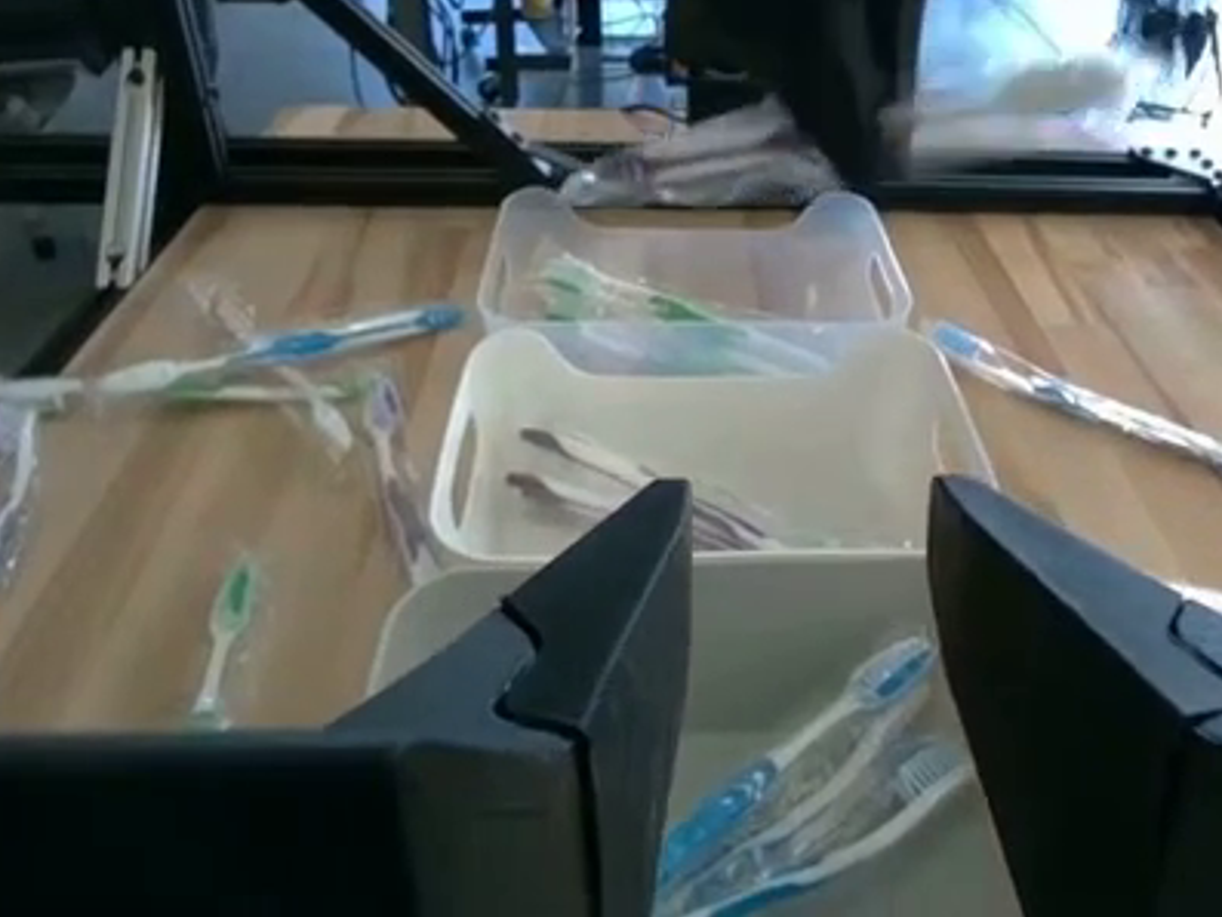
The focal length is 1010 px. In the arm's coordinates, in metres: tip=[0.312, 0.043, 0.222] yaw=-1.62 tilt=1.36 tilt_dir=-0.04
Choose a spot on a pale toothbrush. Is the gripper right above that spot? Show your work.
Pale toothbrush: pixel (774, 872)
Going straight down, the gripper lands: below the image
Gap right in the image ~ -0.001 m
Gap up in the image ~ 0.081 m
Image right, in the arm's axes = (cos(yaw), sin(yaw)) = (cos(-1.62), sin(-1.62)) = (-0.049, -0.999)
Image up, in the arm's axes = (-sin(yaw), cos(yaw)) = (0.999, -0.049)
Move = gap right * image right + gap up * image up = -0.001 * (-0.049, -0.999) + 0.081 * (0.999, -0.049) = (0.081, -0.003) m
New position = tip + move = (0.312, 0.043) + (0.081, -0.003) = (0.393, 0.040) m
Distance to move = sqrt(0.081**2 + (-0.003)**2) = 0.081 m
Lined up (within 0.02 m)? 0.081 >= 0.02, so no
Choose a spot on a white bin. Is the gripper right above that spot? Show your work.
White bin: pixel (798, 613)
Going straight down, the gripper lands: below the image
Gap right in the image ~ 0.008 m
Gap up in the image ~ 0.148 m
Image right, in the arm's axes = (cos(yaw), sin(yaw)) = (cos(-1.62), sin(-1.62)) = (-0.049, -0.999)
Image up, in the arm's axes = (-sin(yaw), cos(yaw)) = (0.999, -0.049)
Move = gap right * image right + gap up * image up = 0.008 * (-0.049, -0.999) + 0.148 * (0.999, -0.049) = (0.147, -0.015) m
New position = tip + move = (0.312, 0.043) + (0.147, -0.015) = (0.459, 0.028) m
Distance to move = sqrt(0.147**2 + (-0.015)**2) = 0.148 m
Lined up (within 0.02 m)? 0.148 >= 0.02, so no
